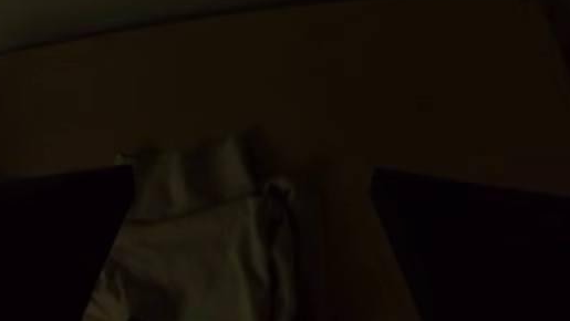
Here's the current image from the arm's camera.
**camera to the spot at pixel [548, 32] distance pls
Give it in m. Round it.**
approximately 0.38 metres

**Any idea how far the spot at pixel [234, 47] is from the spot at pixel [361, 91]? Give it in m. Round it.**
approximately 0.17 metres

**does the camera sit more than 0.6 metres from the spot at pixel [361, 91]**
no

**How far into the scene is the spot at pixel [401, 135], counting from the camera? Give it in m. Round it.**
approximately 0.38 metres

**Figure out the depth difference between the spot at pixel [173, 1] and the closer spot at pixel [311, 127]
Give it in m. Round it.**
approximately 0.08 metres

